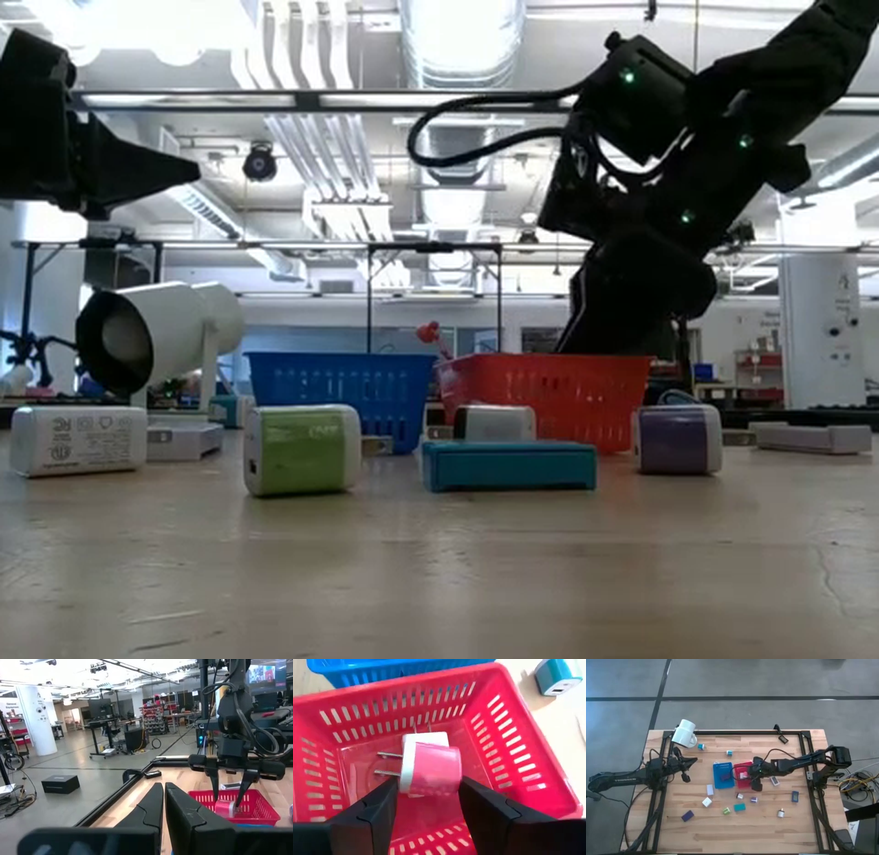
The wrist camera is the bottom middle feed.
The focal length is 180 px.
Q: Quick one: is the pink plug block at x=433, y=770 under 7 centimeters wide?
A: yes
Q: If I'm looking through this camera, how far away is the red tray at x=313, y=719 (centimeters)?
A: 11.7 centimeters
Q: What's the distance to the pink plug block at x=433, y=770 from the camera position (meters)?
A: 0.105 meters
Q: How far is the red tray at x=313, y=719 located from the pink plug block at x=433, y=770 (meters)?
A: 0.086 meters
